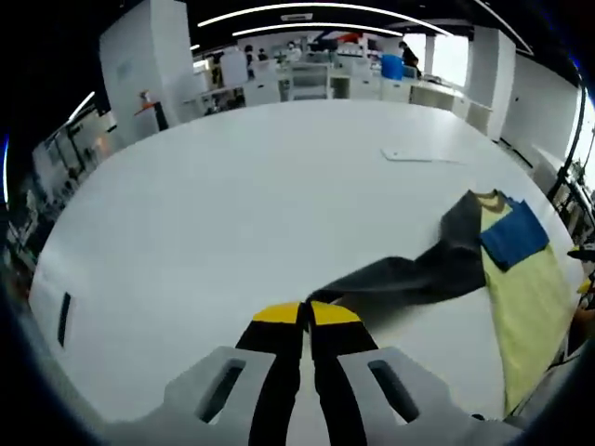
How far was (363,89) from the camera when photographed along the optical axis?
72.85 inches

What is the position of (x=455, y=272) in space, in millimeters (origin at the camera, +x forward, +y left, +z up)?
(208, -208, -75)

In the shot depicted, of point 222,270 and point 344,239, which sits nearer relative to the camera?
point 222,270

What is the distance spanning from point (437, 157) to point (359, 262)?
402 millimetres

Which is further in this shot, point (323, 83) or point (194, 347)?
point (323, 83)

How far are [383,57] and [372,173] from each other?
2.650 metres

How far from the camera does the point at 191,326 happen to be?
7.40 inches

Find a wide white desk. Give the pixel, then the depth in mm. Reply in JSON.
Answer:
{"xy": [232, 195], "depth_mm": 351}

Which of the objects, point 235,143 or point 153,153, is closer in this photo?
point 235,143

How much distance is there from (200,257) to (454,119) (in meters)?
1.194

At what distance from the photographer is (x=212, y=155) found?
479 mm

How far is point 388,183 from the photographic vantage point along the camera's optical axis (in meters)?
0.350

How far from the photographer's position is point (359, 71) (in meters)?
1.730

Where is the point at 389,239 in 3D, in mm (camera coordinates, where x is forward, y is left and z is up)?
(264, -120, -30)

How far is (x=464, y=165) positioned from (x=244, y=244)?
0.575m

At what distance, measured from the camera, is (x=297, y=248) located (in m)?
0.265

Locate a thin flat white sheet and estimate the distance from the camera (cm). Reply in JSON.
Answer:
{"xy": [423, 155], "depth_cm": 42.7}

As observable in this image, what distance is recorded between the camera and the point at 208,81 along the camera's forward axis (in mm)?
1687

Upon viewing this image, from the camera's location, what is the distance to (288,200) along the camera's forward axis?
0.331 meters
